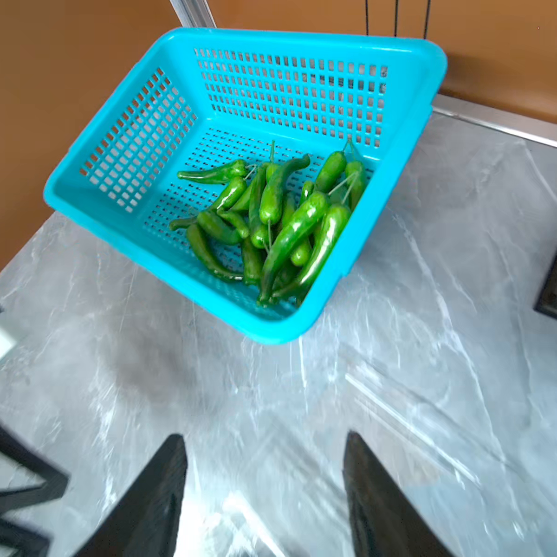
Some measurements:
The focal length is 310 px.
Vertical direction in the photo, the curved pepper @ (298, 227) to the teal basket @ (221, 91): up.
Horizontal side of the teal basket @ (221, 91) where the fingertips appear: right
Pushing the teal basket @ (221, 91) to the curved pepper moves it, in depth from the camera, closer
